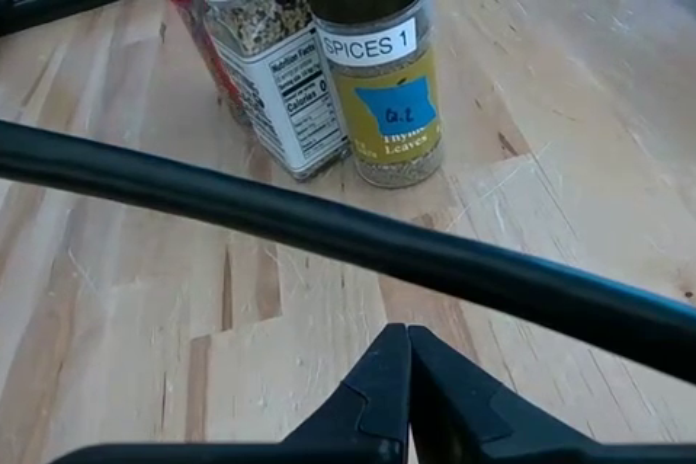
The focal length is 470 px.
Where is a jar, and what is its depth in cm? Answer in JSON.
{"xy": [375, 31], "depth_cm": 16.3}
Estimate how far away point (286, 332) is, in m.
0.195
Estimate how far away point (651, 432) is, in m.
0.147
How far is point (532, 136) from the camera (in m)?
0.231
